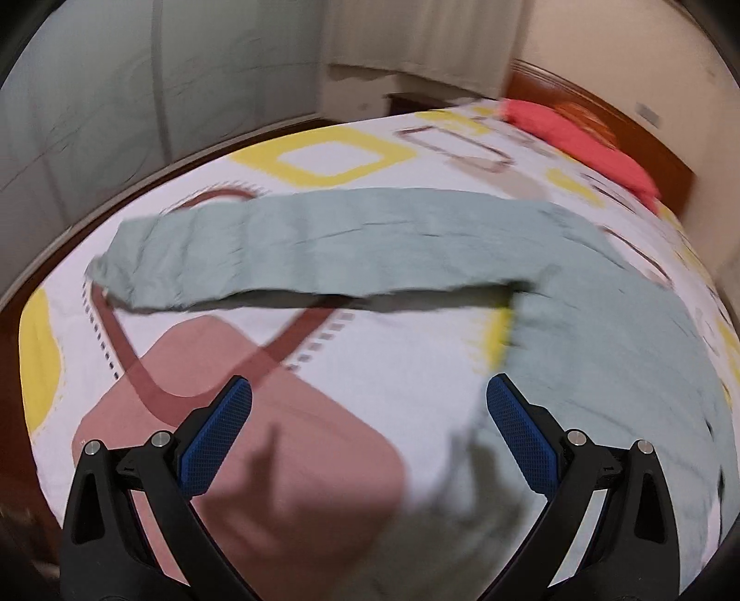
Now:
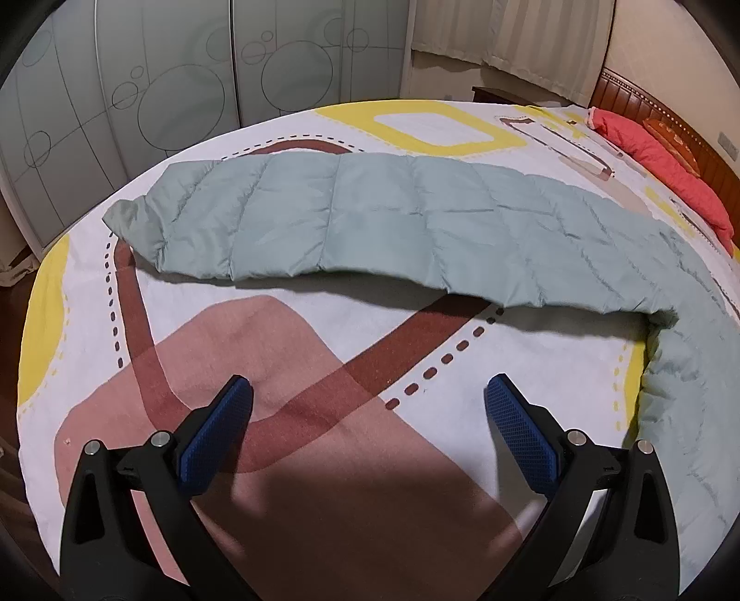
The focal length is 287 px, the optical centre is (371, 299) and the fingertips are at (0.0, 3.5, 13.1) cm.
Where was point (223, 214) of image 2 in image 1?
[171, 262]
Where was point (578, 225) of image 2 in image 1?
[439, 225]
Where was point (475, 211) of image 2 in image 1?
[346, 232]
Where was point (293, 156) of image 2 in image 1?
[214, 208]
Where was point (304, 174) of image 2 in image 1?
[223, 224]
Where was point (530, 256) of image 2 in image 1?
[385, 259]
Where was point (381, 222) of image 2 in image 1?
[278, 253]
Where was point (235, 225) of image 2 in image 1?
[180, 269]
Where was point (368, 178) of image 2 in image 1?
[268, 220]
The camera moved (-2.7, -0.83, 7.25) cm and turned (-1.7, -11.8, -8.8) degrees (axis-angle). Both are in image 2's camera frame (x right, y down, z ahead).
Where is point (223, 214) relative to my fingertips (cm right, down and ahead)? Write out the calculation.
In image 1: (171, 262)
Lens distortion: too large to triangulate
Depth ≈ 14.9 cm
Right of the camera ≈ -8.8 cm
Down from the camera ≈ -5.1 cm
Offset = (right, down, depth) - fingertips = (-8.8, -5.1, 14.9) - (0.0, 3.5, 13.1) = (-8.8, -8.6, 1.8) cm
Between the fingers? no
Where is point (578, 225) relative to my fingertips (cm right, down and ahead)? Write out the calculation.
In image 1: (439, 225)
Lens distortion: too large to triangulate
Depth ≈ 16.5 cm
Right of the camera ≈ 15.2 cm
Down from the camera ≈ -5.5 cm
Offset = (right, down, depth) - fingertips = (15.2, -5.5, 16.5) - (0.0, 3.5, 13.1) = (15.2, -9.0, 3.4) cm
Between the fingers? no
